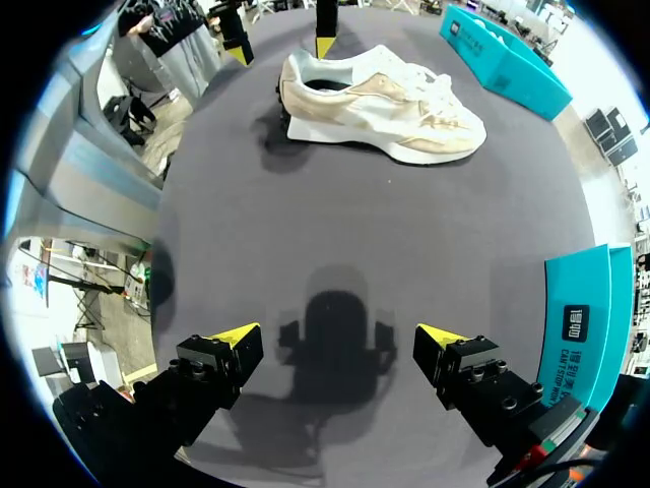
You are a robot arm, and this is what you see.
In this image, the depth of pixel column 361, row 214 is roughly 24.9 cm.
Between pixel column 436, row 422 and pixel column 498, row 122, the object deeper in the scene is pixel column 498, row 122.
The distance between the lens and pixel column 220, row 242 is 24.4 cm.
Pixel column 437, row 380 has a depth from the camera of 7.2 cm.
By my estimate, pixel column 368, row 139 is 24.4 cm from the camera.
